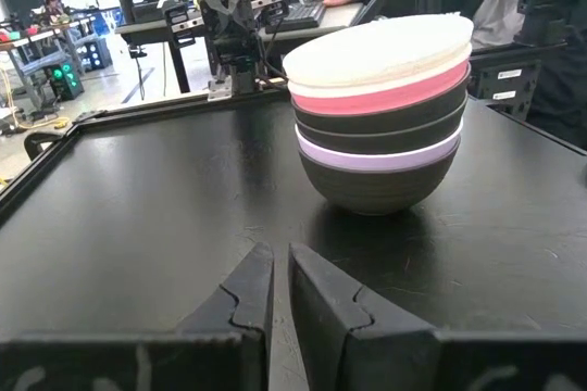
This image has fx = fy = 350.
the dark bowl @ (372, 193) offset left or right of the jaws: right 97 millimeters
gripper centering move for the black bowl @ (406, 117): right 107 millimeters, up 23 millimeters
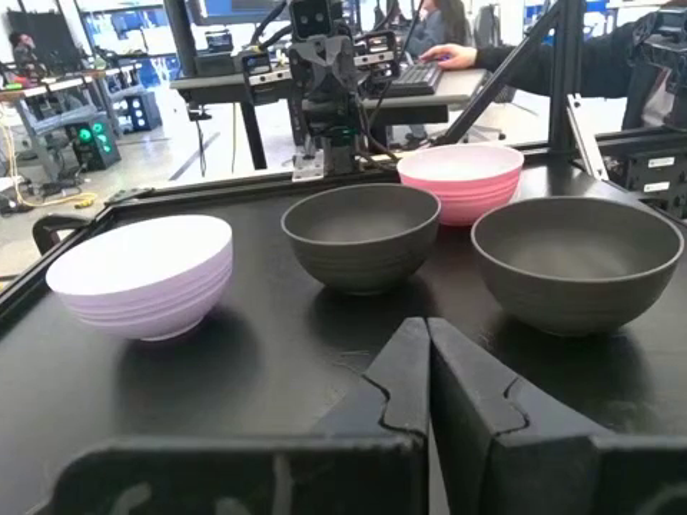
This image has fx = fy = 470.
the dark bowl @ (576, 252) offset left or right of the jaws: right 161 millimeters
